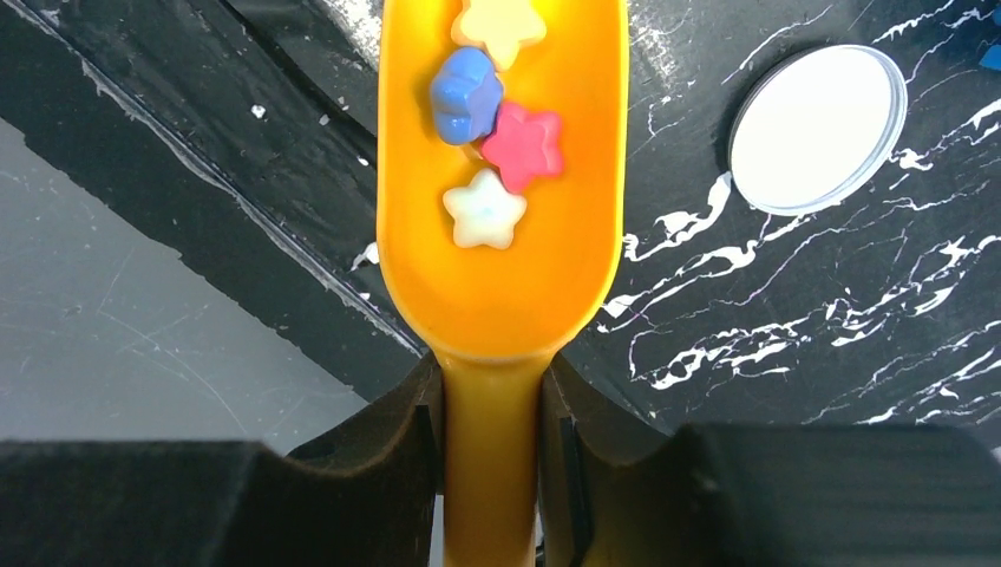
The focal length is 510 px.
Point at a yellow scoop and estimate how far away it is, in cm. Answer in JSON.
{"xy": [498, 306], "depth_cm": 12.7}
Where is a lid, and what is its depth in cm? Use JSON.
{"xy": [818, 124], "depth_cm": 25.7}
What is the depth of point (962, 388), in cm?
38.9
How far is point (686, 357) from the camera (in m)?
0.35
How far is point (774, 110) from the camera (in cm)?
25.1
